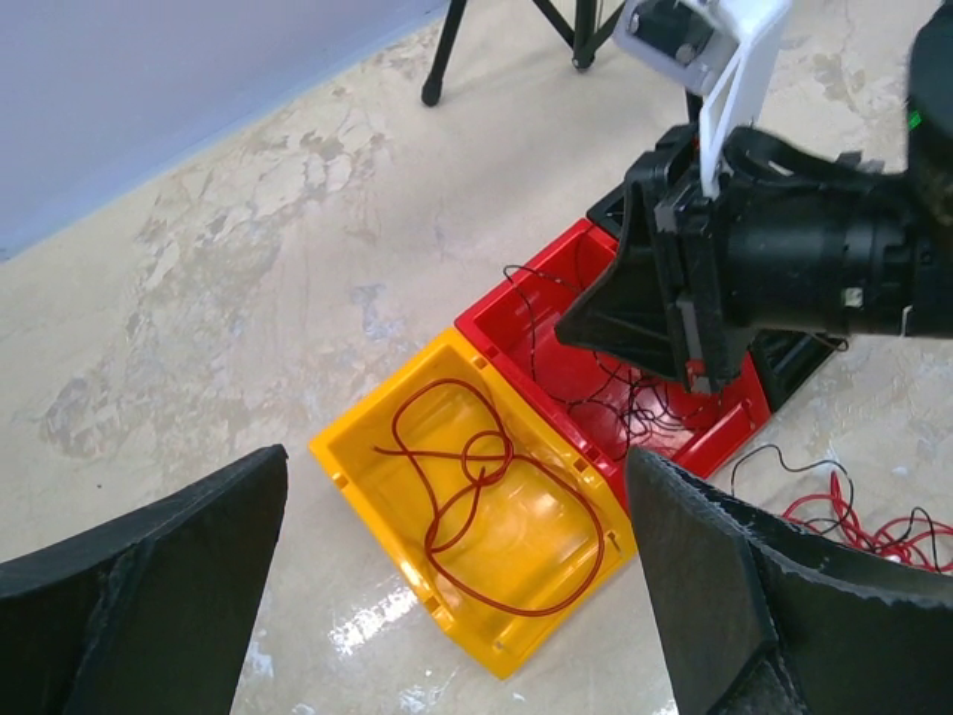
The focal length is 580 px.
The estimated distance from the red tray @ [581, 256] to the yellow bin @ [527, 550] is 0.208 metres.
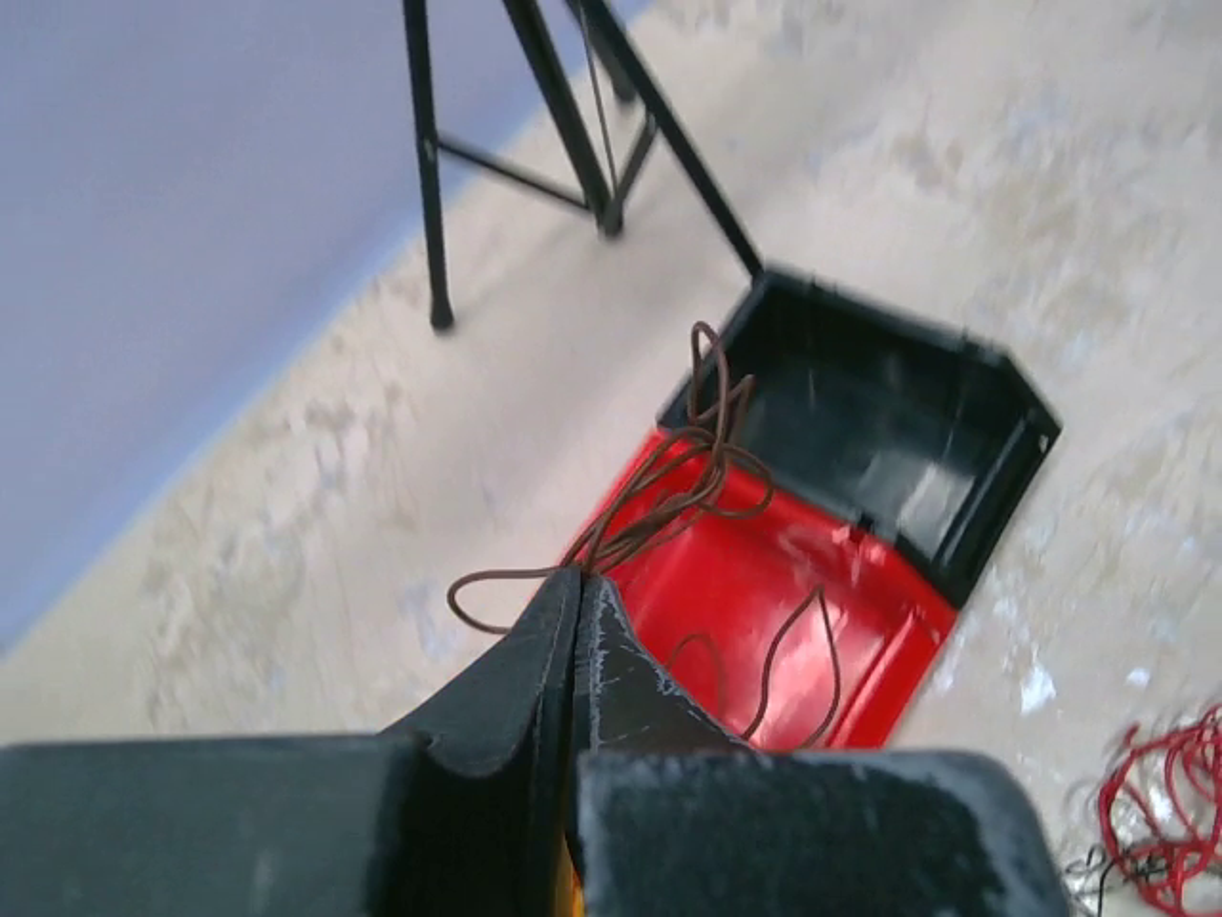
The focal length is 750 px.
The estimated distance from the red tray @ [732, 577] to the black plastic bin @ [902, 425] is 0.139 metres.
